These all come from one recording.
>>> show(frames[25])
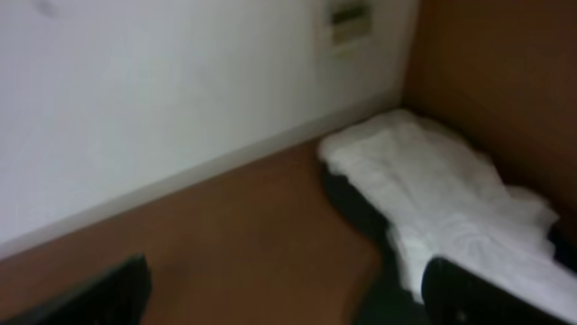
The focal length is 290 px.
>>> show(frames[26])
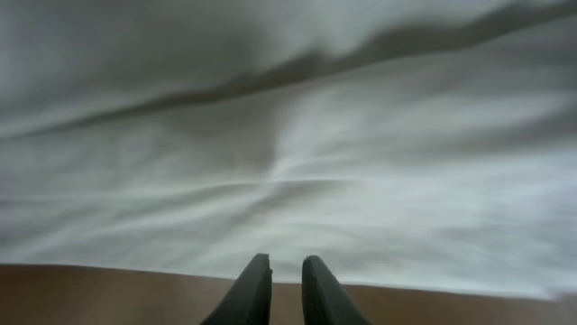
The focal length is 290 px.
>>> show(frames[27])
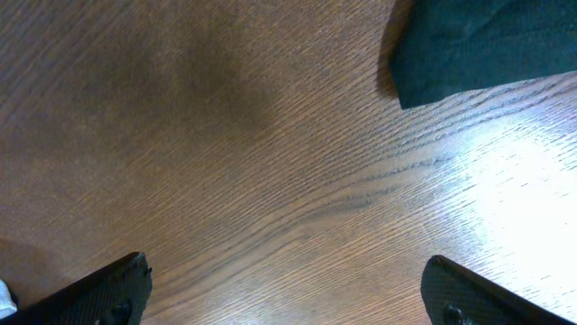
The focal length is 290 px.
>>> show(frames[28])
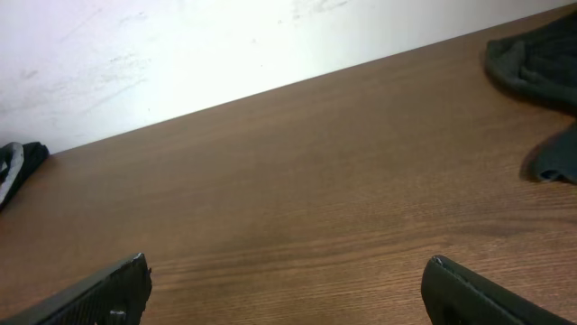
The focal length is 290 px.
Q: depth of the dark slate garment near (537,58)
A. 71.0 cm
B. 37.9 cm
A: B
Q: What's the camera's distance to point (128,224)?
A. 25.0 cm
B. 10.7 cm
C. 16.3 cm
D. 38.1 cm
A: D
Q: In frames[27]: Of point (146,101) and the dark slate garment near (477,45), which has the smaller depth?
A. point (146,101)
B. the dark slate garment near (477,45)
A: B
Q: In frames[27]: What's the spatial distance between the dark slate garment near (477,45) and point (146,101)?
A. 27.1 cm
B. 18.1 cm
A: B
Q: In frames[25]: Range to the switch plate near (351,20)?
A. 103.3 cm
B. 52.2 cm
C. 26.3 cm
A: B
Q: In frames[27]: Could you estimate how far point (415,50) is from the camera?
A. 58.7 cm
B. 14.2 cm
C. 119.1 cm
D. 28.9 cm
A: B
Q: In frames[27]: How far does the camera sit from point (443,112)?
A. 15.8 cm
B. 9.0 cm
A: A
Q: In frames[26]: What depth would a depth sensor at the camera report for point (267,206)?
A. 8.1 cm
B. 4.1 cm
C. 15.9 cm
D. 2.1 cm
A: C
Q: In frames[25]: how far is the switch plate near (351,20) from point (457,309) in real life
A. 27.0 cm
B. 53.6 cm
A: B
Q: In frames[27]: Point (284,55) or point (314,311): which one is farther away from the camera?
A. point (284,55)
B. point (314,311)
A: B
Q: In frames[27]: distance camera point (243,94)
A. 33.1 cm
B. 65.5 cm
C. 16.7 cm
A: C
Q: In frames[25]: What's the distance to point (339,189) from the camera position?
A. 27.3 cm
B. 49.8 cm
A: B
